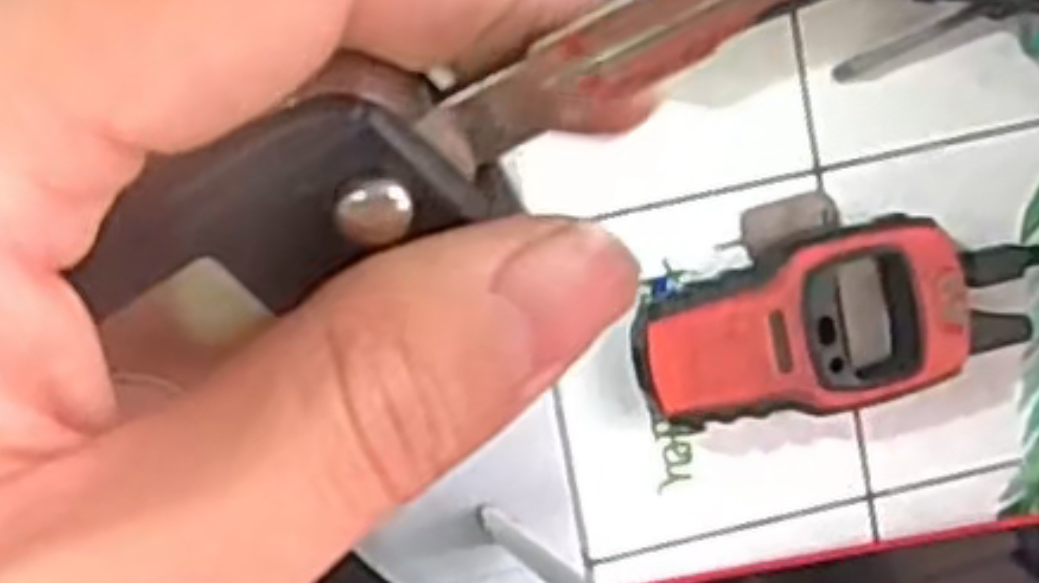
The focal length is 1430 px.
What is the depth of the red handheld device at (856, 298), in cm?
48.7
